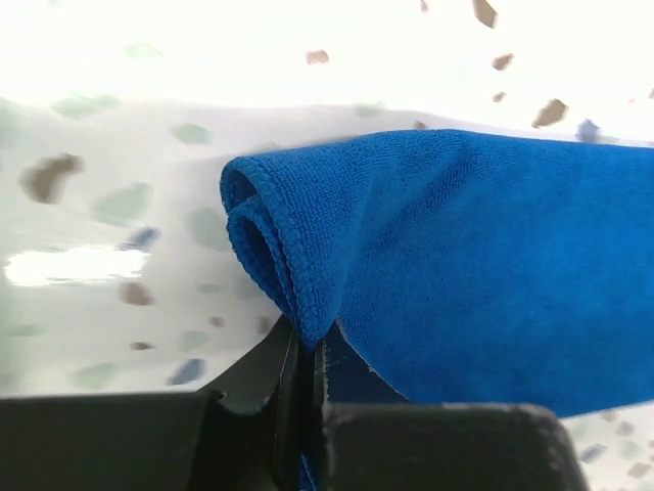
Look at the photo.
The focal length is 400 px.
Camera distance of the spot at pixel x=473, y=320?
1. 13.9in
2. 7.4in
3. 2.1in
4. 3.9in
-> 2.
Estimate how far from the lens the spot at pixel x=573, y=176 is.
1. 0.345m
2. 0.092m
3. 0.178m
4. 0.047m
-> 3.
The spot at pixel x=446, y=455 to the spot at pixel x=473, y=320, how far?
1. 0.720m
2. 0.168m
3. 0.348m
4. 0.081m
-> 2.
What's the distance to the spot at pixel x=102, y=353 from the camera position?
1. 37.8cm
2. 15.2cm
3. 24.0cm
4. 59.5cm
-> 2.
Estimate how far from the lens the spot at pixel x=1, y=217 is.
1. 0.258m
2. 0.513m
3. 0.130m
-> 3.
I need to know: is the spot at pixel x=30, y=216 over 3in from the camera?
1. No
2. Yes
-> 2.
